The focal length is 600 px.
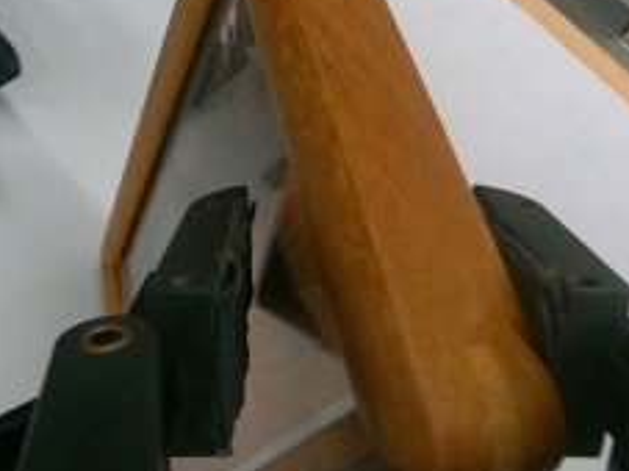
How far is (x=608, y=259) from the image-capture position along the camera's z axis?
30.9cm

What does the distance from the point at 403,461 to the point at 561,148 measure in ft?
1.035

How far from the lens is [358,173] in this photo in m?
0.079

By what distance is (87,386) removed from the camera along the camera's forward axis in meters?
0.063

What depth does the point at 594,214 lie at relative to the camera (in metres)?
0.322

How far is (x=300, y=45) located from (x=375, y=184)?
0.025 meters

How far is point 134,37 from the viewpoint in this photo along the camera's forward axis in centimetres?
30.7

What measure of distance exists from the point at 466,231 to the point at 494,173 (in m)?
0.254

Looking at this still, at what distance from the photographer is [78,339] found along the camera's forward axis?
0.070 m

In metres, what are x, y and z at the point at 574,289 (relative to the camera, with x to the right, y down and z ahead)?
(0.031, 0.006, 0.072)

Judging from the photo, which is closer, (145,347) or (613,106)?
(145,347)

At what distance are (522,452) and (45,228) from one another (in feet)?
0.734

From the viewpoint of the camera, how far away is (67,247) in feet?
0.798

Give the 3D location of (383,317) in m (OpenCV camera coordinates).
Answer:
(0.008, 0.009, 0.070)

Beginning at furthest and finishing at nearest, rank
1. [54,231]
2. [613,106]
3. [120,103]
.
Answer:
[613,106] > [120,103] > [54,231]

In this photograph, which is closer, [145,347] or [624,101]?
[145,347]

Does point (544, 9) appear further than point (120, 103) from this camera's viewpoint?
Yes

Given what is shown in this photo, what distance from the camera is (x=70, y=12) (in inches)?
12.00

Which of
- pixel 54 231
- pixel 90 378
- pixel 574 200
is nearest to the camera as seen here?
pixel 90 378

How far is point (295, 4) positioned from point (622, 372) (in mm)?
67

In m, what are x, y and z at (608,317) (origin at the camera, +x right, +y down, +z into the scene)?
(0.035, 0.010, 0.073)

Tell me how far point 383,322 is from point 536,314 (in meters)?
0.021

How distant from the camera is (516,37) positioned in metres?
0.386
